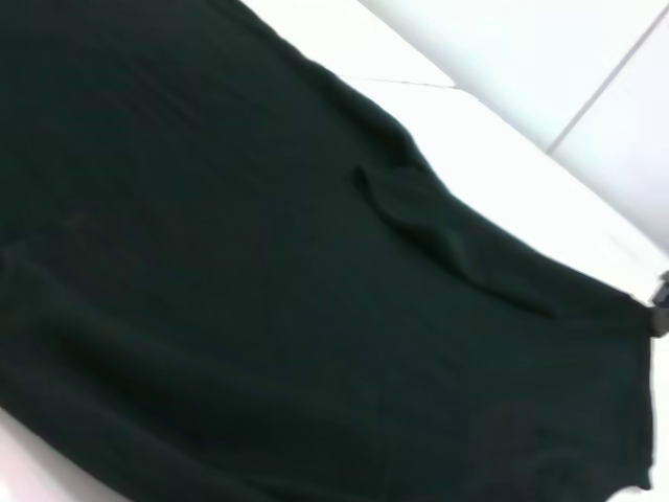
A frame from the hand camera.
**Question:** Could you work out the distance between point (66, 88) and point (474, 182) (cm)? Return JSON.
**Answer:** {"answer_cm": 41.5}

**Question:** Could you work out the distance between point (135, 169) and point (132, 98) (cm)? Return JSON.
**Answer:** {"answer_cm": 8.5}

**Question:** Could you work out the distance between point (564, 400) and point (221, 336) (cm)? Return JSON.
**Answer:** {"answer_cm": 24.8}

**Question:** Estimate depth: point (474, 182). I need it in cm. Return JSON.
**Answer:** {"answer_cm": 67.2}

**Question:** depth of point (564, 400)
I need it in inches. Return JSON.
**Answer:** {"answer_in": 17.0}

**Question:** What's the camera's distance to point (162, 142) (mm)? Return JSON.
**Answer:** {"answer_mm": 419}

